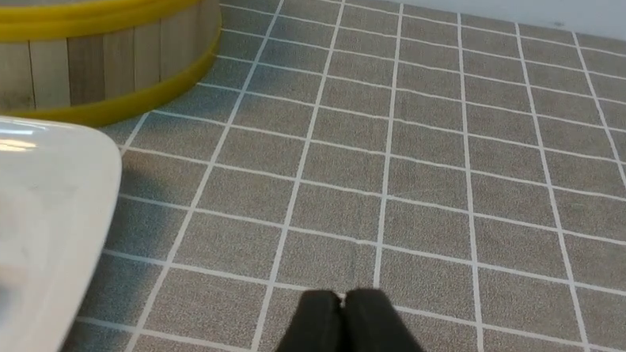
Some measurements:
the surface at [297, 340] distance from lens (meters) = 0.097
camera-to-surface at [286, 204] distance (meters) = 0.358
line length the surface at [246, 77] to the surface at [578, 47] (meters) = 0.271
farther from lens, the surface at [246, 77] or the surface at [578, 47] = surface at [578, 47]
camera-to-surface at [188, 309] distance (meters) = 0.299
